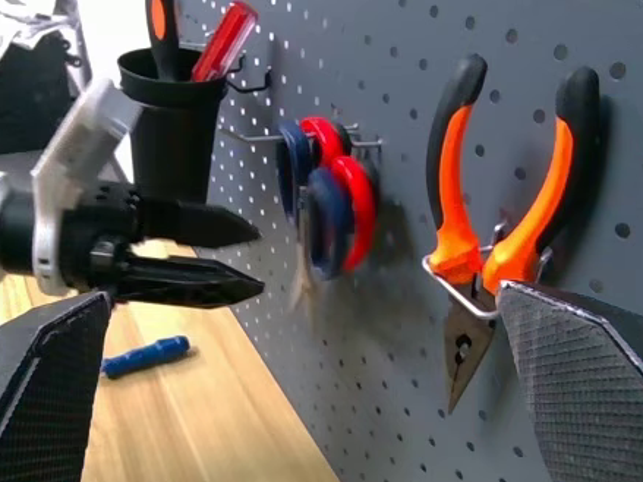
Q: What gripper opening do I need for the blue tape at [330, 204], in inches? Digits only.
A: 1.0
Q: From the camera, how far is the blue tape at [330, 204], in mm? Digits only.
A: 308
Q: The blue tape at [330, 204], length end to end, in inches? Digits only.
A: 2.5
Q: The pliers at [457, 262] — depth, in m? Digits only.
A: 0.238
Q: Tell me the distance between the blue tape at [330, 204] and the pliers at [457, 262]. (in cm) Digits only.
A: 8.8
